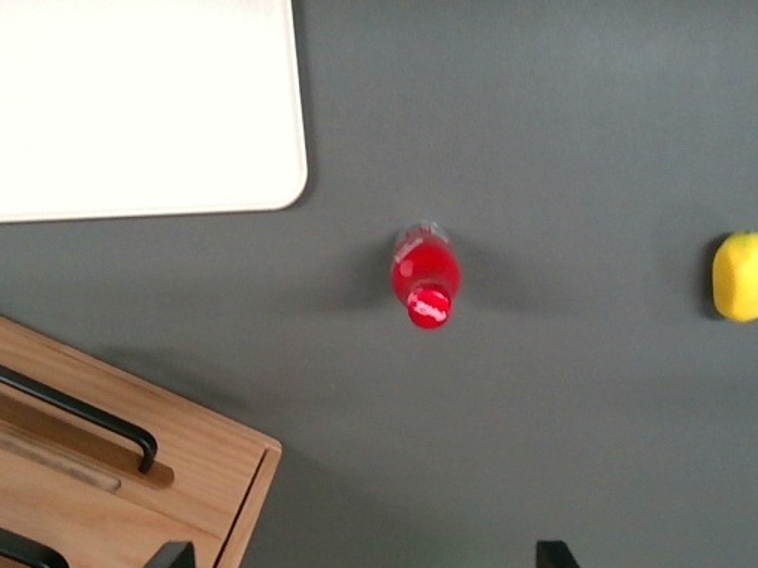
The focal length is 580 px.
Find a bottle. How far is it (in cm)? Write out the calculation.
Position in the image: (426, 275)
Opposite edges: (393, 289), (458, 263)
Apparent size = √((458 - 393)² + (289 - 263)²) = 70 px
Real size ≈ 5.2 cm
Distance = focal length · real size / apparent size = 580 · 5.2 / 70 = 43.1 cm
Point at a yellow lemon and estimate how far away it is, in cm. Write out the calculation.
Position in the image: (745, 272)
Opposite edges: (746, 232), (746, 320)
Apparent size = 320 - 232 = 88 px
Real size ≈ 7.8 cm
Distance = focal length · real size / apparent size = 580 · 7.8 / 88 = 51.4 cm
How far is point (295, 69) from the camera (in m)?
0.466
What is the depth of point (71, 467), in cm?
43.2
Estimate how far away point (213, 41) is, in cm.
46.1
